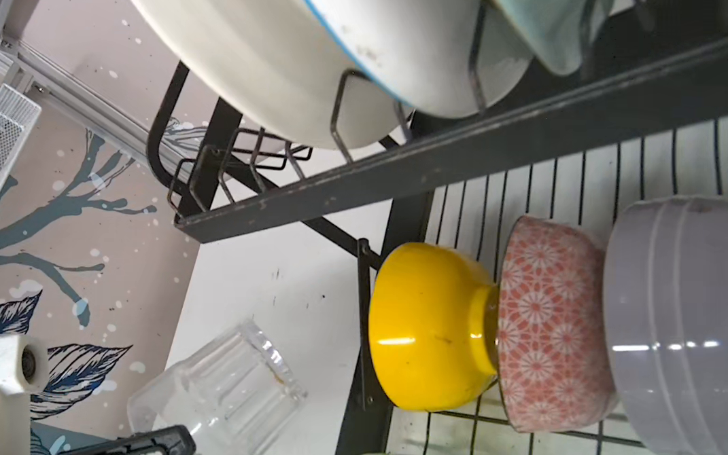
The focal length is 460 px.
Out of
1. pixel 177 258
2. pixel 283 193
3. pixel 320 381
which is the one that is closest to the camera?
pixel 283 193

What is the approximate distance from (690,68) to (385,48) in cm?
5.7

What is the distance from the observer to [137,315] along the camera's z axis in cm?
71.0

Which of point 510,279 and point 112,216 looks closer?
point 510,279

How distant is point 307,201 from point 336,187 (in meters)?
0.016

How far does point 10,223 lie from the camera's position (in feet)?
1.917

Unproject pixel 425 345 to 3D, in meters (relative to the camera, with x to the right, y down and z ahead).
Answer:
(0.034, 0.066, 0.281)

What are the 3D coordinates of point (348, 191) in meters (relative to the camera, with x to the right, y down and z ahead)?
(-0.007, -0.011, 0.162)

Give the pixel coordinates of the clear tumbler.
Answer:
[218, 405]

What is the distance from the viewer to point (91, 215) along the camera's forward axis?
2.246 ft

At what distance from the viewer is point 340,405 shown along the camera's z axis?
425mm

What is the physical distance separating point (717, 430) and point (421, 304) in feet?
0.438

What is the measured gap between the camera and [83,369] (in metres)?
0.620

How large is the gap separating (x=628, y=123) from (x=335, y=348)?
1.246 ft

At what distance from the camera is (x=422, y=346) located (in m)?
0.281

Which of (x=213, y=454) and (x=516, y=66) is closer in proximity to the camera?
(x=516, y=66)

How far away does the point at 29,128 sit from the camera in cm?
54.3

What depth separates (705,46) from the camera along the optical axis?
0.103m
